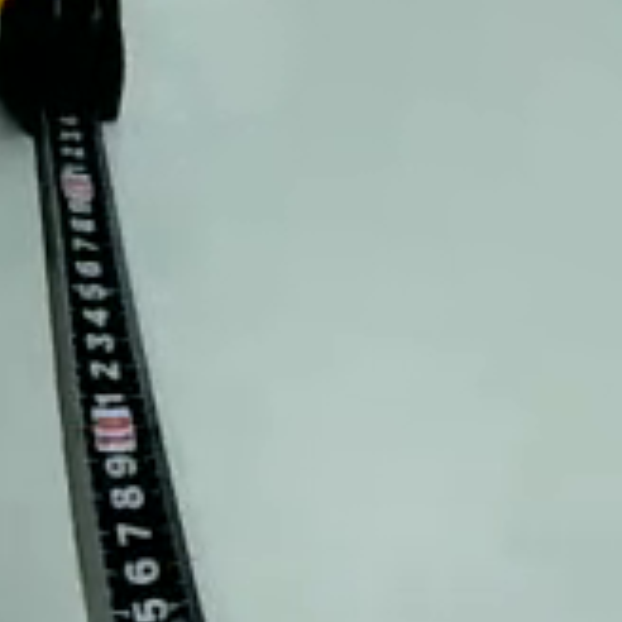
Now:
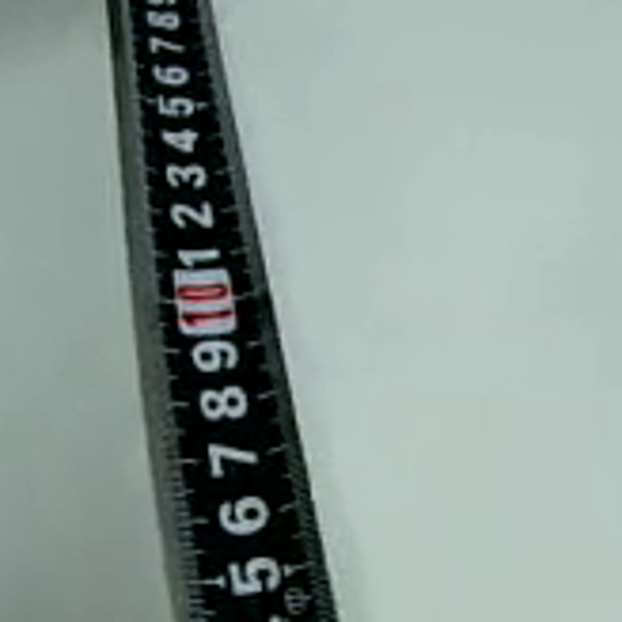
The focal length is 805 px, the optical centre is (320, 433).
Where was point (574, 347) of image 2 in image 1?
[374, 433]
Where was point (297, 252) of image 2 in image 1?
[172, 372]
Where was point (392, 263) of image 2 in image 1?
[240, 379]
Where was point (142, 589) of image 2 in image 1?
[57, 607]
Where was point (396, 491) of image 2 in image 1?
[241, 535]
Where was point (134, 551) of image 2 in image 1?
[52, 580]
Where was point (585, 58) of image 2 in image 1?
[393, 225]
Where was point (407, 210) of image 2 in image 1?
[252, 342]
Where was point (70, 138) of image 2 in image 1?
[8, 290]
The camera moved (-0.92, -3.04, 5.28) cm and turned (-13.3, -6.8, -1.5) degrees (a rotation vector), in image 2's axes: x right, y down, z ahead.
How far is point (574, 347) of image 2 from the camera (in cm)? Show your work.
Match in image 1: (374, 433)
Lens distortion: too large to triangulate
Depth ≈ 14.6 cm
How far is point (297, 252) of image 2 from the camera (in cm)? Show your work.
Match in image 1: (172, 372)
Lens distortion: small
Without the rotation = (172, 372) rotated by (13.3, 6.8, 1.5) degrees = (269, 177)
Disparity in y = 177 - 252 = -75 px
Pixels from centre = 177 - 433 = -256 px
Depth = (focal length · move down - pixels from centre · move ahead) / disparity = (805 · (-3.04) - (-256) · 5.28) / (-75) = (-2447.2 - (-1351.68)) / (-75) = -1095.52 / (-75) = 14.6 cm
